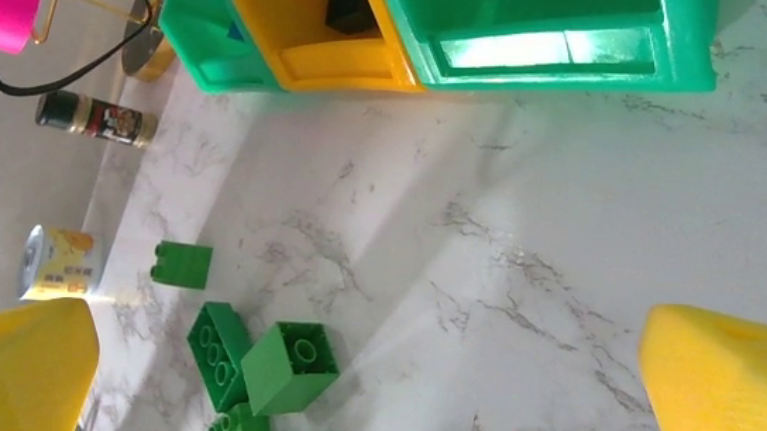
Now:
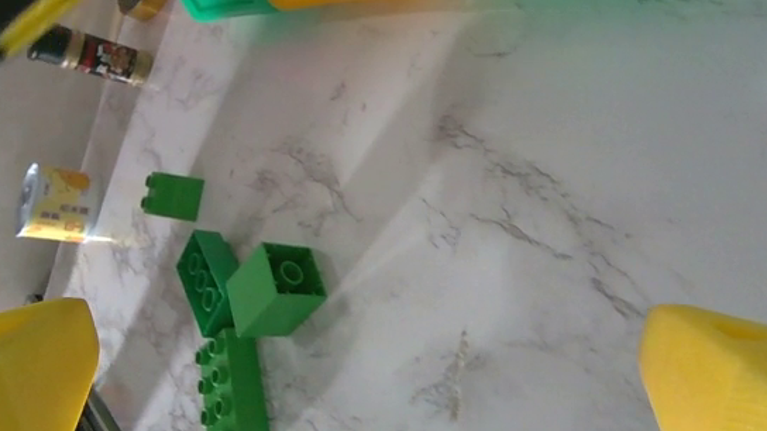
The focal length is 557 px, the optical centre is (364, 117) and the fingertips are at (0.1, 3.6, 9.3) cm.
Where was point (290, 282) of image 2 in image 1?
[304, 361]
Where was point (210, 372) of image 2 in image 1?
out of view
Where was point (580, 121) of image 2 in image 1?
[579, 218]
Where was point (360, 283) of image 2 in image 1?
[372, 362]
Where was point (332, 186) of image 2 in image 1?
[342, 263]
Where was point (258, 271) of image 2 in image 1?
[274, 350]
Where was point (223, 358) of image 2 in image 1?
out of view
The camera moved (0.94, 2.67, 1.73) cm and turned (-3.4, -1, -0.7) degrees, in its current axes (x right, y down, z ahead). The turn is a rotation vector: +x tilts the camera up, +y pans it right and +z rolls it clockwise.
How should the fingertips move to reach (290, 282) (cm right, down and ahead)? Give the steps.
Same point in image 1: (304, 361)
Lens distortion: small
With the camera's turn undone = (304, 361) rotated by (3.4, 1, 0.7) degrees = (312, 322)
Disparity in y = 322 - 282 = 40 px
Pixels from centre = 322 - 117 = 205 px
Depth = (focal length · move down - pixels from centre · move ahead) / disparity = (557 · 2.67 - 205 · 1.73) / 40 = (1487.19 - 354.65) / 40 = 1132.54 / 40 = 28.3 cm
Right of the camera = (x - centre x) · depth / focal length = (290 - 364) · 28.3 / 557 = -3.8 cm
Down from the camera = (y - centre y) · depth / focal length = (282 - 117) · 28.3 / 557 = 8.4 cm
Offset = (right, down, depth) - fingertips = (-3.8, 8.4, 28.3) - (0.1, 3.6, 9.3) = (-3.9, 4.8, 19.0) cm
Between the fingers? no
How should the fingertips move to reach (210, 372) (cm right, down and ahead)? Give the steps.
Same point in image 1: out of view, so can't triangulate
Depth ≈ 30.3 cm
Right of the camera ≈ -8.5 cm
Down from the camera ≈ 14.0 cm
Offset = (right, down, depth) - fingertips = (-8.5, 14.0, 30.3) - (0.1, 3.6, 9.3) = (-8.6, 10.4, 21.0) cm
Between the fingers? no
